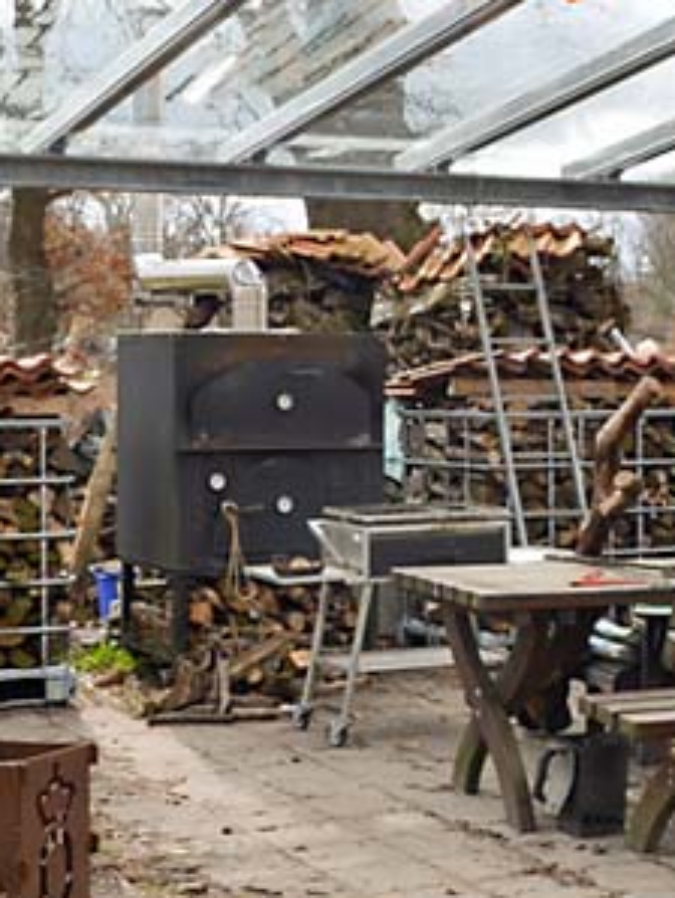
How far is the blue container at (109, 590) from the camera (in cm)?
985.2
